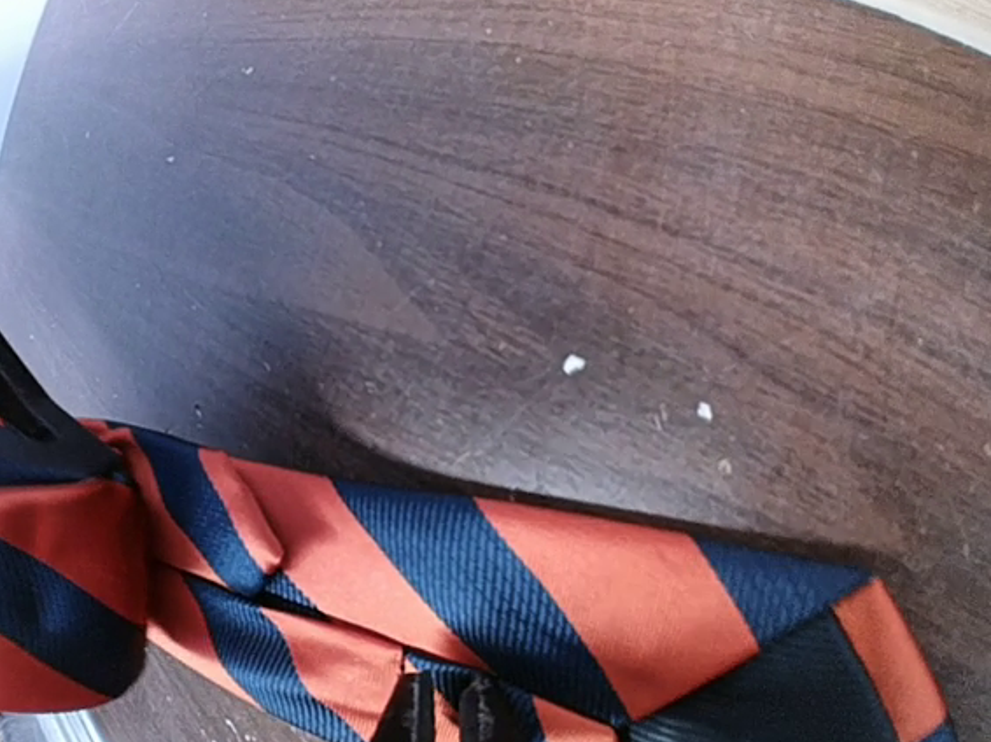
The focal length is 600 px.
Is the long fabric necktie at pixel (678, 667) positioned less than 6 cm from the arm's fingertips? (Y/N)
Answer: Y
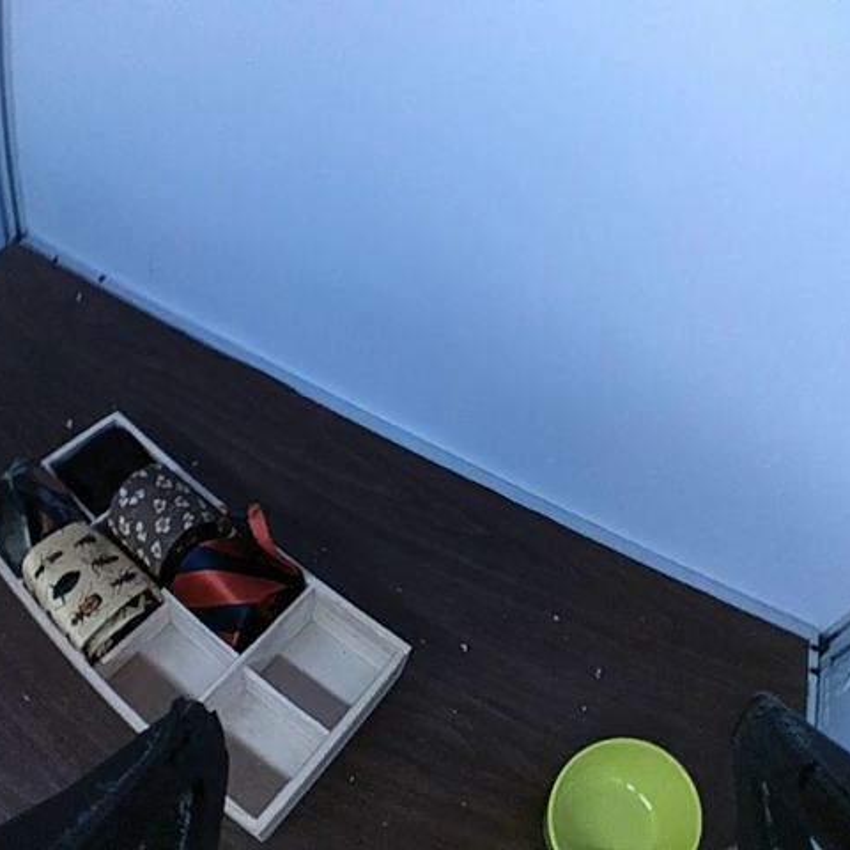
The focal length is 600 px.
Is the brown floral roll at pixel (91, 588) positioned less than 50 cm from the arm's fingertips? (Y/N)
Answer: Y
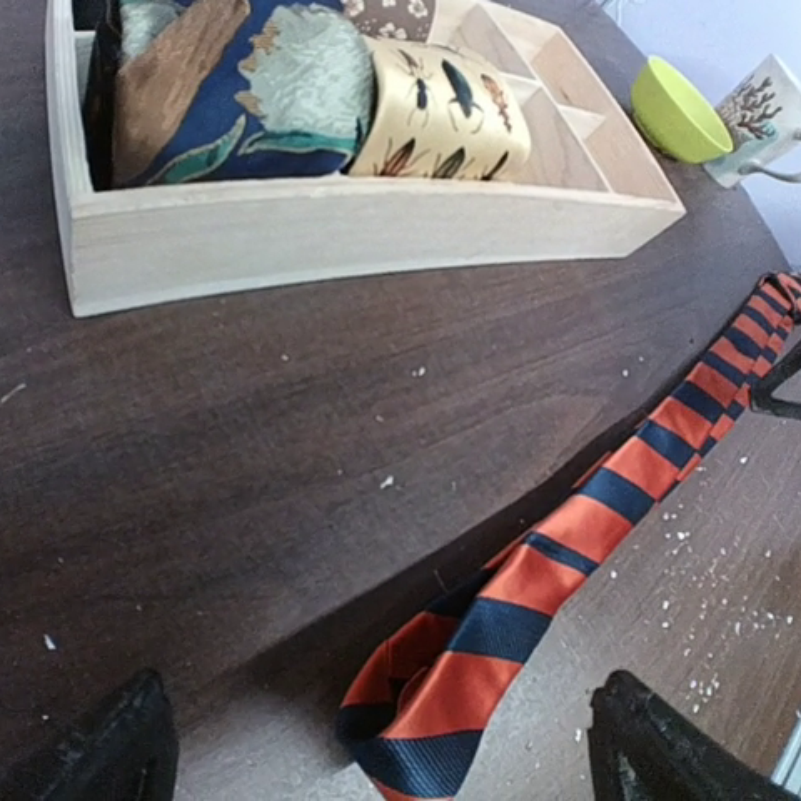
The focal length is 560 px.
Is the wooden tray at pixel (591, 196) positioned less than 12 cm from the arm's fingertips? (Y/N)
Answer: N
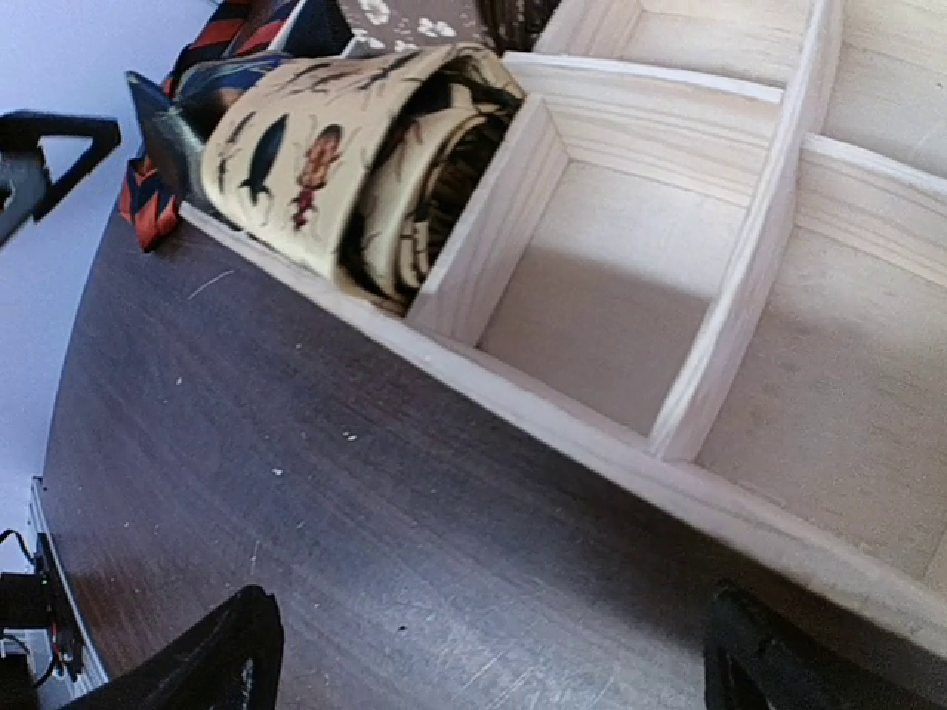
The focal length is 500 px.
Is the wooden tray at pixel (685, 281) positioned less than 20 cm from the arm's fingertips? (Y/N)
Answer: Y
